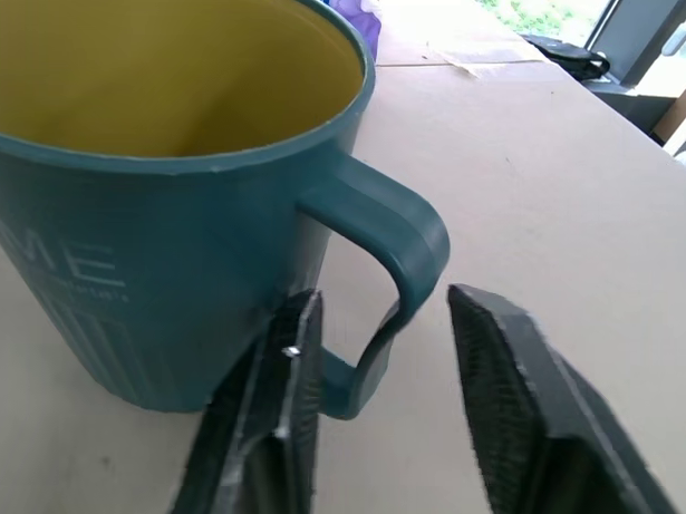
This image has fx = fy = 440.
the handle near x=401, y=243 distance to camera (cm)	8
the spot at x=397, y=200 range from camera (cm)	8
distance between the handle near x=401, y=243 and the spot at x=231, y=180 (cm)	3
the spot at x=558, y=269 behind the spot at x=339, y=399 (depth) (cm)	11
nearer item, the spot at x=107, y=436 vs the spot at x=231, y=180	spot at x=231, y=180
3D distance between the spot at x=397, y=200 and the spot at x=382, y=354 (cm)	3
